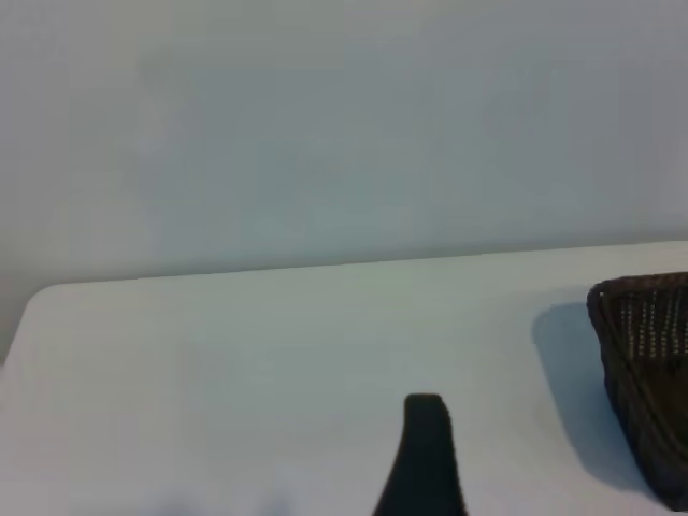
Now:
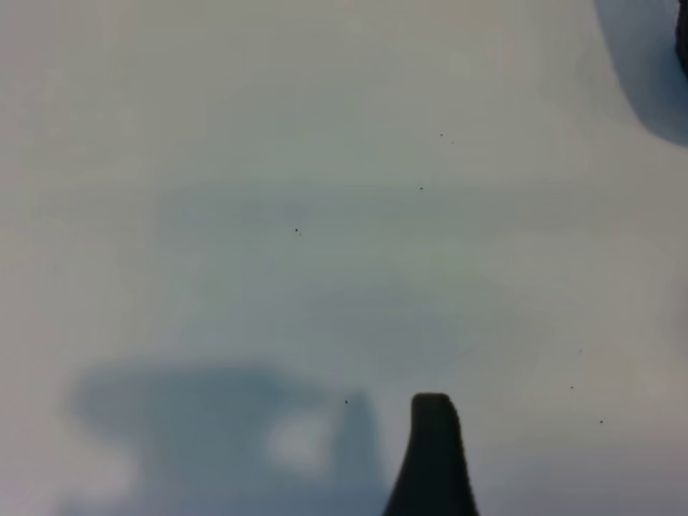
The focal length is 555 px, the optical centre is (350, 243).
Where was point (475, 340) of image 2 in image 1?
out of view
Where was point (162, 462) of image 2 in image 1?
out of view
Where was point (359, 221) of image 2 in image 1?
out of view
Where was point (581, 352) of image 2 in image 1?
out of view
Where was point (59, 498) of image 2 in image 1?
out of view
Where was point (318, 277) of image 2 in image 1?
out of view
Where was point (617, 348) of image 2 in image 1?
out of view
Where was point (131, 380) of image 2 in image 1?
out of view
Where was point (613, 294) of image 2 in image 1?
out of view
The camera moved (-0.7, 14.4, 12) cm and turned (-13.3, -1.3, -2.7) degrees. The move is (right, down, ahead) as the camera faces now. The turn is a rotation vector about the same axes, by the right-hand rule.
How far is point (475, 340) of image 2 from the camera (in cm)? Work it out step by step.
Same point in image 1: out of view, so can't triangulate
Depth by eye: about 30.6 cm
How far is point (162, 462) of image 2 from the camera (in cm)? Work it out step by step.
Same point in image 1: out of view, so can't triangulate
Depth by eye: about 28.2 cm
